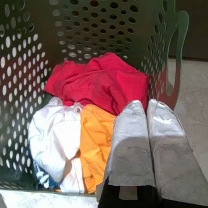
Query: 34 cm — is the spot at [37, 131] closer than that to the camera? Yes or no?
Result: no
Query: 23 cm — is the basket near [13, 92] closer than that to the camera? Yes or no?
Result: no
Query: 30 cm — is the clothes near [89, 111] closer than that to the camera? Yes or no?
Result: no
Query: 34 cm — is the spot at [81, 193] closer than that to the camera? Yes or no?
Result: no
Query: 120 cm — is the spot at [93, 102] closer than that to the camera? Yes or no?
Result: yes
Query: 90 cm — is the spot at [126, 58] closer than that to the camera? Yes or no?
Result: yes
